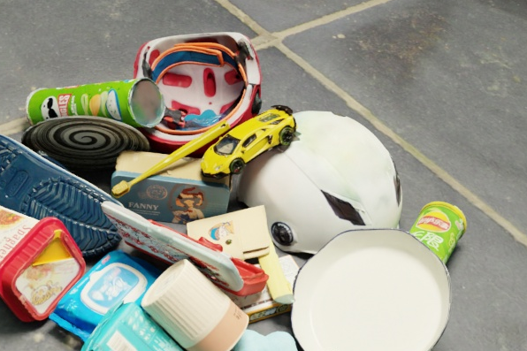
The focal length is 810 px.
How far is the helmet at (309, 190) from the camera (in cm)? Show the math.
Opposite edges: (239, 185), (401, 185)
Physical span ≈ 23.8 cm
Apparent span = 401 − 239 = 162 px
Depth = focal length × physical span / apparent span = 810 × 23.8 / 162 = 119.0 cm
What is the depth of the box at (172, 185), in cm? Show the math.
Opposite edges: (110, 180), (229, 197)
Physical span ≈ 17.3 cm
Apparent span = √((229 − 110)² + (197 − 180)²) = 120 px
Depth = focal length × physical span / apparent span = 810 × 17.3 / 120 = 116.8 cm
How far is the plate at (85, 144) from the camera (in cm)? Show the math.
Opposite edges: (22, 143), (149, 143)
Physical span ≈ 18.0 cm
Apparent span = 149 − 22 = 127 px
Depth = focal length × physical span / apparent span = 810 × 18.0 / 127 = 114.8 cm
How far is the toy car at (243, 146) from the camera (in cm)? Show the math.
Opposite edges: (200, 169), (294, 117)
Physical span ≈ 14.8 cm
Apparent span = √((294 − 200)² + (169 − 117)²) = 107 px
Depth = focal length × physical span / apparent span = 810 × 14.8 / 107 = 112.0 cm
